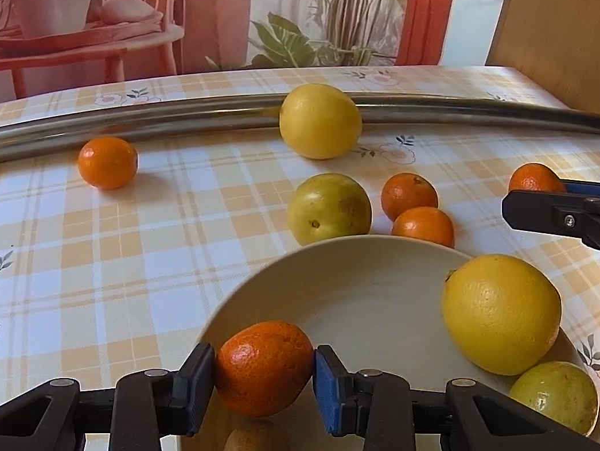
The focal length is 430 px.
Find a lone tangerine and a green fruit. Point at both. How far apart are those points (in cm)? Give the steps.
Lone tangerine: pixel (107, 162), depth ≈ 25.9 cm
Green fruit: pixel (329, 209), depth ≈ 21.9 cm
Offset across the image ≈ 13.8 cm
Depth offset = 25.9 - 21.9 = 4.0 cm
Distance = sqrt(offset across the image^2 + depth offset^2) = sqrt(13.8^2 + 4.0^2) = 14.4 cm
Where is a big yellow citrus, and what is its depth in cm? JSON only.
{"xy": [502, 315], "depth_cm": 16.4}
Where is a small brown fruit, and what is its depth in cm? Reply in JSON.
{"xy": [254, 448], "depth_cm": 14.2}
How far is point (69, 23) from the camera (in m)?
0.578
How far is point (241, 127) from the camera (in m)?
0.327
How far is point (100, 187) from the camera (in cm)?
26.7
